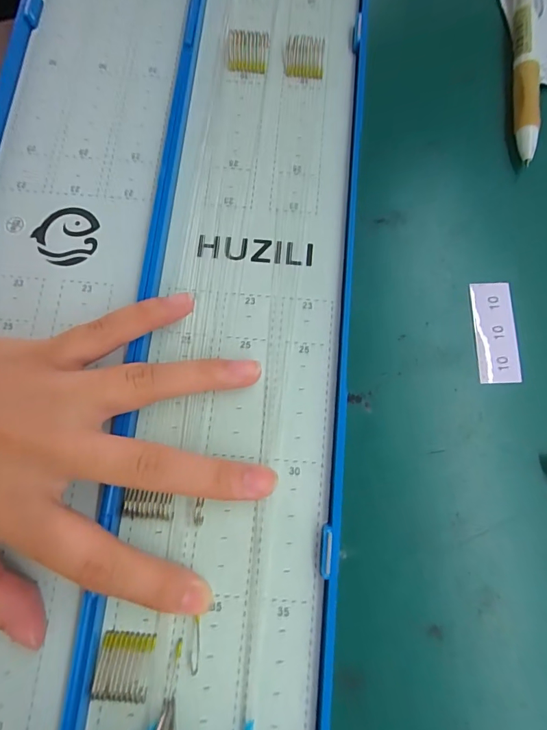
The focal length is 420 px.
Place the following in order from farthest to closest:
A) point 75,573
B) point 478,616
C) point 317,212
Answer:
point 317,212 > point 478,616 > point 75,573

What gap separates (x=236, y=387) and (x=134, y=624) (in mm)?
95

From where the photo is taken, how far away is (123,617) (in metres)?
0.163

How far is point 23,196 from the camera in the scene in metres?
0.200

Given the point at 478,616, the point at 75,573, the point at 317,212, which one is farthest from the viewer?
the point at 317,212

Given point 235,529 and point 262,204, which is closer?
point 235,529

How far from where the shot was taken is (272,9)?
8.58 inches

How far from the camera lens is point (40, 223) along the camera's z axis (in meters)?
0.195

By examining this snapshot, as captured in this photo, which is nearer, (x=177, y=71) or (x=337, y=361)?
(x=337, y=361)

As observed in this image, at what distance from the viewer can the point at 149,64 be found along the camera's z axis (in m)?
0.210

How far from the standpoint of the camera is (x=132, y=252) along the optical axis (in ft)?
0.626

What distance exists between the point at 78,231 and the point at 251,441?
125 mm

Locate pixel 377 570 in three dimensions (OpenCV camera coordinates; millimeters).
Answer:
(41, 81, 166)

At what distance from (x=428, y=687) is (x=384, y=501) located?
2.60 inches

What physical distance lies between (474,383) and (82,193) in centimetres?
20.0

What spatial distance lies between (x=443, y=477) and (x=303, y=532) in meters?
0.062

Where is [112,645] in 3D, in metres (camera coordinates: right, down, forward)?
(-0.058, 0.102, 0.160)

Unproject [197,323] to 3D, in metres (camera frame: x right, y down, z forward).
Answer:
(-0.033, -0.018, 0.184)

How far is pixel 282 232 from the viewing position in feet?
0.625

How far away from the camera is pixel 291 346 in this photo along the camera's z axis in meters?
0.181

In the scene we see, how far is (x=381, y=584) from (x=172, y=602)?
0.079 metres

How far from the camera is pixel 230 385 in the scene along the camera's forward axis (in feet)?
0.559

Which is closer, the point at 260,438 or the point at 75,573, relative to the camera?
the point at 75,573
